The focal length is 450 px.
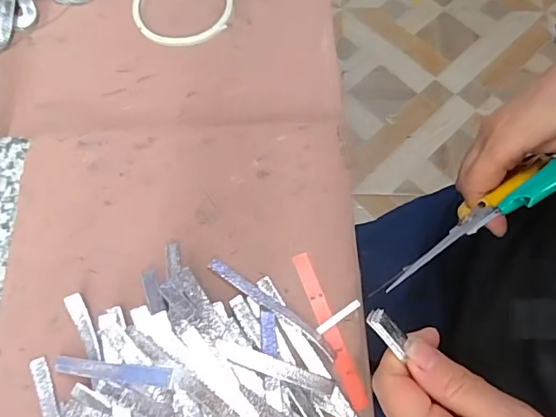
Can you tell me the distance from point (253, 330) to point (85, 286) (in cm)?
11.5

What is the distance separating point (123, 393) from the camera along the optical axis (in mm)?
236

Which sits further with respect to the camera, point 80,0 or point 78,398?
point 80,0

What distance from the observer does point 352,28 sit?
4.234ft

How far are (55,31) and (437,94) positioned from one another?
1039 mm

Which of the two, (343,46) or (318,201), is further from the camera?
(343,46)

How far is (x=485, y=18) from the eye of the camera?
1316 mm

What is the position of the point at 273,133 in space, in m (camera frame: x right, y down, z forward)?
(-0.003, -0.057, 0.337)

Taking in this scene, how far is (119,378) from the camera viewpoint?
23.9cm

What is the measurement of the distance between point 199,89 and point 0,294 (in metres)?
0.21

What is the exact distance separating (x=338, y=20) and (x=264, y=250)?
45.58 inches

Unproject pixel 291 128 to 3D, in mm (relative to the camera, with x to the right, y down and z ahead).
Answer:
(11, -60, 336)

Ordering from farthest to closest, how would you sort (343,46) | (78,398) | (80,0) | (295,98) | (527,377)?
(343,46) > (80,0) > (295,98) > (527,377) > (78,398)

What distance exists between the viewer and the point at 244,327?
0.28 meters

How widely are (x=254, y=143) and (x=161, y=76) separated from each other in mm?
121

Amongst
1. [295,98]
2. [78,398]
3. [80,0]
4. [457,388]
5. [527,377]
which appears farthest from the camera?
[80,0]

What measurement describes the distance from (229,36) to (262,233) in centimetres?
19.8

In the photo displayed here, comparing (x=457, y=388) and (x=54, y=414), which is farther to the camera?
(x=54, y=414)

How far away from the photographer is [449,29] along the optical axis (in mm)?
1299

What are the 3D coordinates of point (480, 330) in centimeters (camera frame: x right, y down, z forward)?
(15.4, 9.2, 33.4)

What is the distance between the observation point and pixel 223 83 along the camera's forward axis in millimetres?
384

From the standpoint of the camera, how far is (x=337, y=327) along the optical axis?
0.922ft

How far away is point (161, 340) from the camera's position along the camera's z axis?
24.0 cm
